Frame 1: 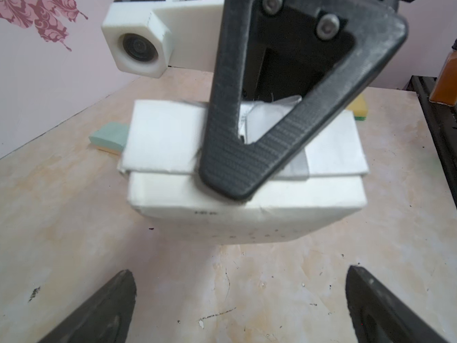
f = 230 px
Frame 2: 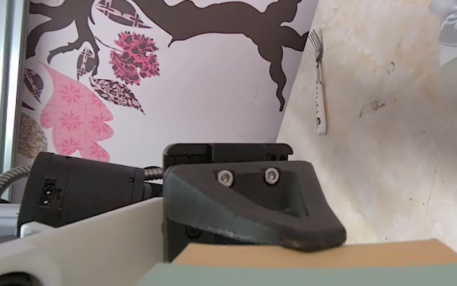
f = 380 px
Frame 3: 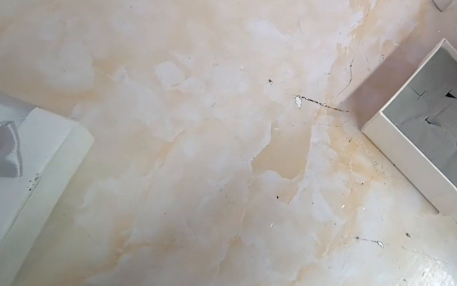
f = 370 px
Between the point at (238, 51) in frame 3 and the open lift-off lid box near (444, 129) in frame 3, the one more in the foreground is the open lift-off lid box near (444, 129) in frame 3.
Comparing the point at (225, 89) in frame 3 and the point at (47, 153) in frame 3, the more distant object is the point at (225, 89) in frame 3.
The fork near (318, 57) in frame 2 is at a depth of 59 cm.
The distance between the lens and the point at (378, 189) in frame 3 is 22 cm.
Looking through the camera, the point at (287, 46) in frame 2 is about 72 cm away.
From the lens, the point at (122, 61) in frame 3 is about 23 cm away.
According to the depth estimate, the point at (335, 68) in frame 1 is 7 cm from the camera.
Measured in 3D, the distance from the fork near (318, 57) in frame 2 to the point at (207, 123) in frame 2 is 26 cm.
